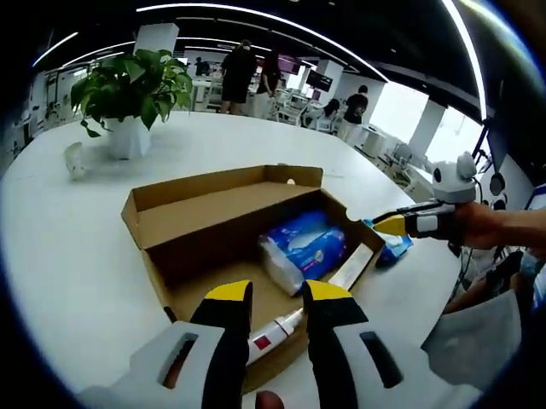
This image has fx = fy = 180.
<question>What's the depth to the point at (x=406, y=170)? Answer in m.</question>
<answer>3.19</answer>
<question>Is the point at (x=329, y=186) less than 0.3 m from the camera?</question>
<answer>No.</answer>
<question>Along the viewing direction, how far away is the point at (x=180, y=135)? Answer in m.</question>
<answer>0.53</answer>
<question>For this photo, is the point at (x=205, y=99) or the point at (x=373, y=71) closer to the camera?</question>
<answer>point at (x=205, y=99)</answer>
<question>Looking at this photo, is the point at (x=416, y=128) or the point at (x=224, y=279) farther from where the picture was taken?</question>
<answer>point at (x=416, y=128)</answer>
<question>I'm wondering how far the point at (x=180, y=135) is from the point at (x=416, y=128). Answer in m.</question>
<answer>5.45</answer>
